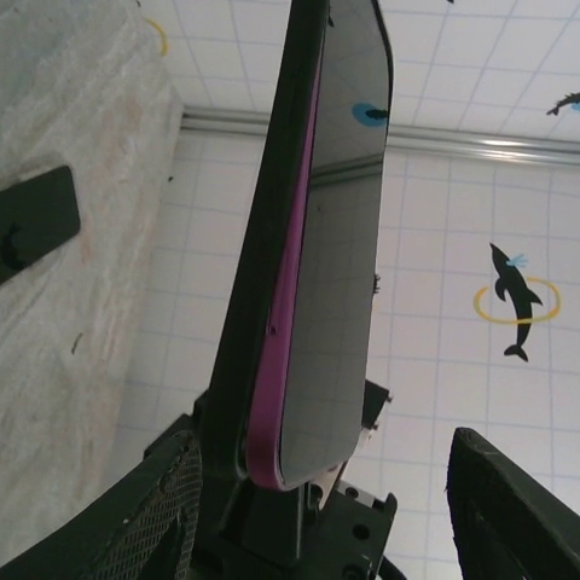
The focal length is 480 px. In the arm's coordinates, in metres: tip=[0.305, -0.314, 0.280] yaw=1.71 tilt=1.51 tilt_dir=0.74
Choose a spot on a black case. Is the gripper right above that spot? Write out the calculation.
Black case: at (272, 241)
Spot straight below the gripper: (273, 449)
Gap right in the image ≈ 0.043 m
Gap up in the image ≈ -0.003 m
Image right, in the arm's axes = (cos(yaw), sin(yaw)) = (cos(1.71), sin(1.71)) = (-0.139, 0.990)
Image up, in the arm's axes = (-sin(yaw), cos(yaw)) = (-0.990, -0.139)
Move = gap right × image right + gap up × image up = 0.043 × (-0.139, 0.990) + (-0.003) × (-0.990, -0.139) = (-0.003, 0.043) m
New position = tip + move = (0.305, -0.314) + (-0.003, 0.043) = (0.302, -0.271) m
Distance to move = √((-0.003)² + 0.043²) = 0.043 m
Lined up (within 0.02 m)? 0.043 ≥ 0.02, so no
